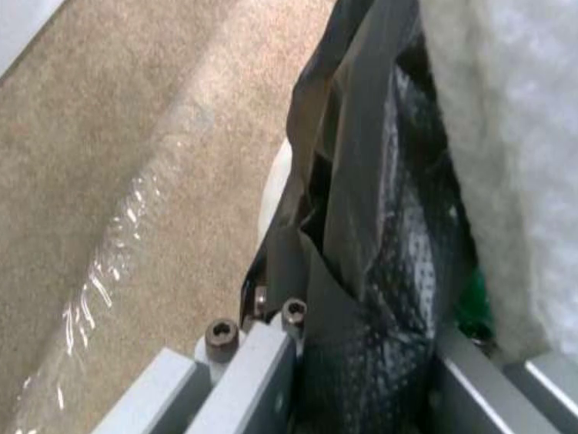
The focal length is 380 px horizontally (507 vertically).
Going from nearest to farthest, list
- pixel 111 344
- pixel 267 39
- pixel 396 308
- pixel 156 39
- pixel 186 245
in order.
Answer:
pixel 396 308, pixel 111 344, pixel 186 245, pixel 156 39, pixel 267 39

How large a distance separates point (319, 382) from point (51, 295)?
35.3 cm

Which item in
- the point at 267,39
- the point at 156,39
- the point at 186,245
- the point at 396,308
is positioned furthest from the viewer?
the point at 267,39

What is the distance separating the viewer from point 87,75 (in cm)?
40.7

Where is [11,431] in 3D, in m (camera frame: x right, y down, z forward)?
(-0.235, 0.136, 0.313)

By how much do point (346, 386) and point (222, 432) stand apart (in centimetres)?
2.6

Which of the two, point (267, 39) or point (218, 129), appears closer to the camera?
point (218, 129)

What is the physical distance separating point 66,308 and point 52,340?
2.3cm

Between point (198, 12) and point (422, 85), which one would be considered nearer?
point (422, 85)

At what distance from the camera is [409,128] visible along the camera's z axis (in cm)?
7.5

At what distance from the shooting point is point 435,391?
80 millimetres

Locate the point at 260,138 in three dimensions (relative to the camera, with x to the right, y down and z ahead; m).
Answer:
(-0.036, -0.074, 0.475)

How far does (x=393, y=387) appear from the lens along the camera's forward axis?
0.073m

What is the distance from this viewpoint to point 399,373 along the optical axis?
0.241 ft

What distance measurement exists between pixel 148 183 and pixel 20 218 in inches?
4.71

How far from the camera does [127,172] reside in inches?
15.76

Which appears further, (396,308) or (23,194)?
(23,194)

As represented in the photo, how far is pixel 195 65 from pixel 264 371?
43.7 centimetres

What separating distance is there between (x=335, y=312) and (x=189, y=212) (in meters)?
0.355

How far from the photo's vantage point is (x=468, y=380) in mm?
72

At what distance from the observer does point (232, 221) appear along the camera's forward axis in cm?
43.0

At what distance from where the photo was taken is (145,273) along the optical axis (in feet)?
1.251

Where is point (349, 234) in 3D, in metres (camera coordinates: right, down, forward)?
(0.013, 0.003, 0.080)
